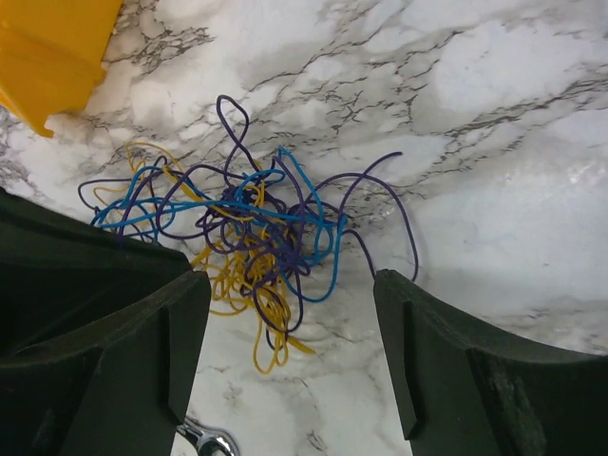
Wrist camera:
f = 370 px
which is deeper the point at (303, 370) or the point at (459, 111)
Answer: the point at (303, 370)
Assess if the point at (467, 369) is at a larger distance from the camera than the point at (166, 46).
Answer: no
the depth at the point at (525, 349)? Round it. Say it as you would aloud.
Answer: seven centimetres
Find the distance between the point at (467, 254) and the camera. Round it. Say it as you would aloud.
Answer: nineteen centimetres
What depth would a depth sensor at the camera report for the point at (72, 87)? Round it. Say it as you would aloud.
Answer: twenty-seven centimetres
